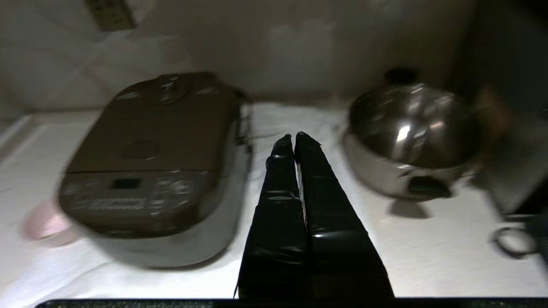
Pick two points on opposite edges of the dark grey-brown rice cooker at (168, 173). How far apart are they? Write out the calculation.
Real span ≈ 32.5 cm
Edges: (113, 256), (227, 86)
Apparent span = √((227 − 113)² + (256 − 86)²) = 205 px
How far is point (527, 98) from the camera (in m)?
0.409
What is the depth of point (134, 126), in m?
0.461
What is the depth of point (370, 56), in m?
0.670
